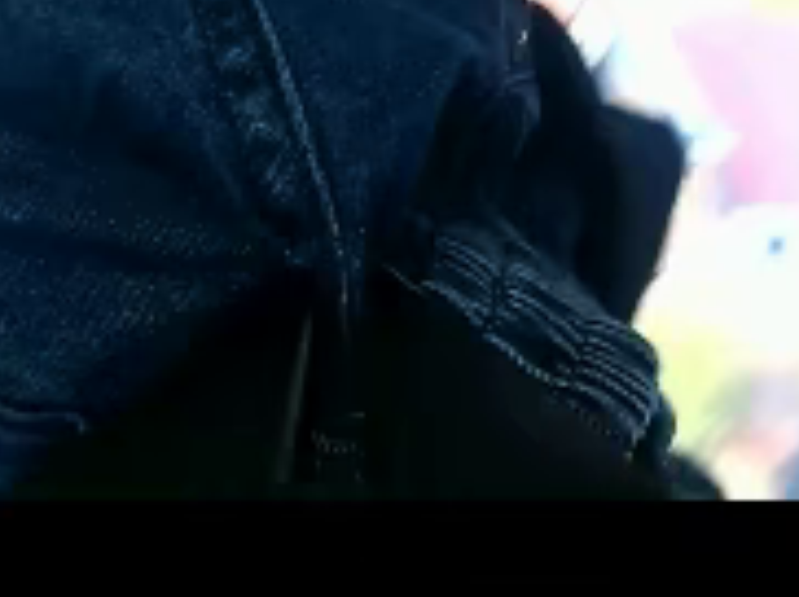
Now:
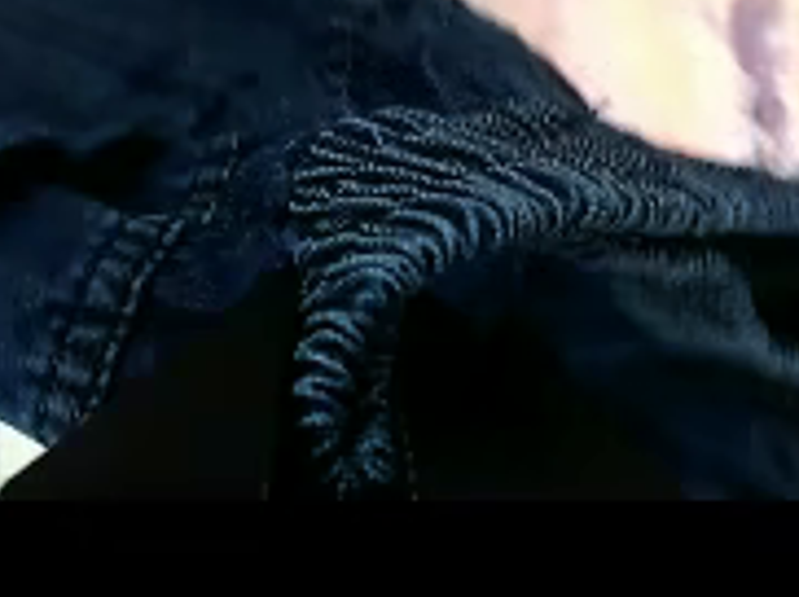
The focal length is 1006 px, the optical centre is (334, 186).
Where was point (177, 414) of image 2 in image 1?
on the gripper
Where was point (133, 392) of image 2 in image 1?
on the gripper
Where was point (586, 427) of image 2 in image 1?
on the gripper
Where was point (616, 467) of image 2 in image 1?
on the gripper
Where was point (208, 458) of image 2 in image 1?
on the gripper
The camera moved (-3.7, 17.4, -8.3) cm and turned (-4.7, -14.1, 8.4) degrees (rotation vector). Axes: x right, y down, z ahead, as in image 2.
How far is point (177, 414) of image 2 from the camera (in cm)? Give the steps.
Match in image 1: it moves with the camera, so can't triangulate
Estimated depth ~ 10.3 cm
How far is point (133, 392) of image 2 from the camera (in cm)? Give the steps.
Match in image 1: it moves with the camera, so can't triangulate
Estimated depth ~ 10.9 cm
